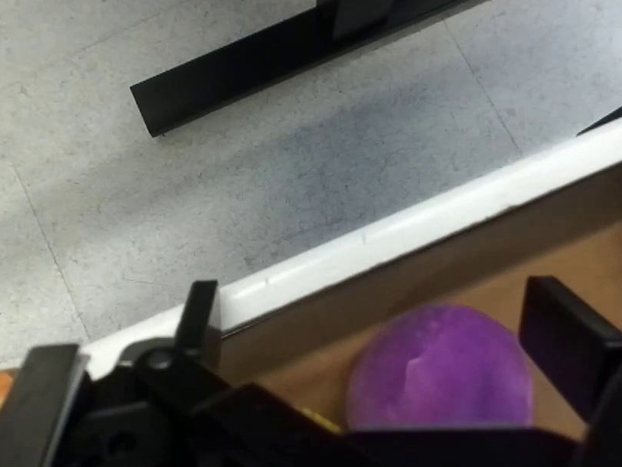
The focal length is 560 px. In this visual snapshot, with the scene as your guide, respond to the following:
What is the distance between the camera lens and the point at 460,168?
2.343 feet

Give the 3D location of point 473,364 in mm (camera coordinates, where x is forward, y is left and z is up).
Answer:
(178, -51, -41)

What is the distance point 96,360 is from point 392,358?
0.299 feet

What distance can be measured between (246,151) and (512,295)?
0.53m

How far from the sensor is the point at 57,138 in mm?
725

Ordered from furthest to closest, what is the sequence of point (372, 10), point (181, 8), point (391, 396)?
point (181, 8) → point (372, 10) → point (391, 396)

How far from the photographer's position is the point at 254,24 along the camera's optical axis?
0.75m

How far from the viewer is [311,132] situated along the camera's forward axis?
0.72 m

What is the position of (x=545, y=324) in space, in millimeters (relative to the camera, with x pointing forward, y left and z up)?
(143, -58, -23)

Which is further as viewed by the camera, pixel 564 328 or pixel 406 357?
pixel 406 357

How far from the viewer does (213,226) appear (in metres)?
0.70

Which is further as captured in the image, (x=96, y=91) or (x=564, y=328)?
(x=96, y=91)

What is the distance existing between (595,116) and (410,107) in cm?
23.3

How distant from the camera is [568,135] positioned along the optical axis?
72.7 cm

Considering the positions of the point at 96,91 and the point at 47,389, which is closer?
the point at 47,389

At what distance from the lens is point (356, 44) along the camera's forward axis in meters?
0.73

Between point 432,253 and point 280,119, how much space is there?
0.52m

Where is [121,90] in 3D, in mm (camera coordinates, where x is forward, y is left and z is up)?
(737, 252, 189)

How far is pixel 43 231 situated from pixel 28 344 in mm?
142

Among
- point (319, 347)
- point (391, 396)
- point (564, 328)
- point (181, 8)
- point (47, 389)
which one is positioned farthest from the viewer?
point (181, 8)

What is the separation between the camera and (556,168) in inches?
6.72

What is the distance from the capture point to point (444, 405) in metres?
0.17

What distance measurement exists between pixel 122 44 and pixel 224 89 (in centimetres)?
16.2
